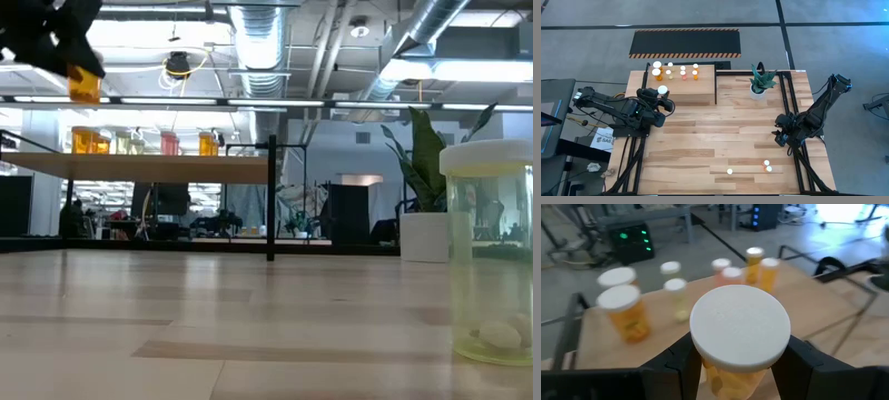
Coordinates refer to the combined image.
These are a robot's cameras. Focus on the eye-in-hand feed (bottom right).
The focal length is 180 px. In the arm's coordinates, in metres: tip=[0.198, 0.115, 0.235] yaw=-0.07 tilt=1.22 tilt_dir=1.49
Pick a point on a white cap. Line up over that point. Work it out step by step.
White cap: at (739, 334)
Spot straight below the gripper: (733, 334)
Gap right in the image ≈ -0.001 m
Gap up in the image ≈ -0.024 m
Image right, in the arm's axes = (cos(yaw), sin(yaw)) = (cos(-0.07), sin(-0.07)) = (0.998, -0.070)
Image up, in the arm's axes = (-sin(yaw), cos(yaw)) = (0.070, 0.998)
Move = gap right × image right + gap up × image up = -0.001 × (0.998, -0.070) + (-0.024) × (0.070, 0.998) = (-0.003, -0.024) m
Goal = tip + move = (0.198, 0.115) + (-0.003, -0.024) = (0.195, 0.091) m
Length of the move = √((-0.003)² + (-0.024)²) = 0.024 m
Already lined up (within 0.02 m)? 0.024 ≥ 0.02, so no
